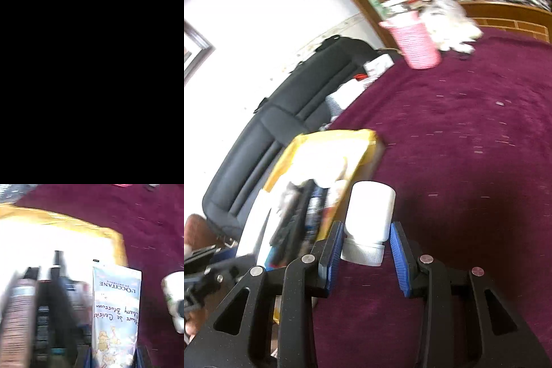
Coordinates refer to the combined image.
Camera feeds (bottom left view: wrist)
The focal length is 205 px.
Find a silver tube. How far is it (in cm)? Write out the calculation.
Position in the image: (115, 335)
Endpoints: (91, 344), (137, 346)
Apparent size = √((137 - 91)² + (346 - 344)²) = 46 px
True size ≈ 2.5 cm
Depth = focal length · true size / apparent size = 205 · 2.5 / 46 = 11.1 cm
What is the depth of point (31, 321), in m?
0.179
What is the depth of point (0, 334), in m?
0.173
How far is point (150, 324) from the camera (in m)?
0.270
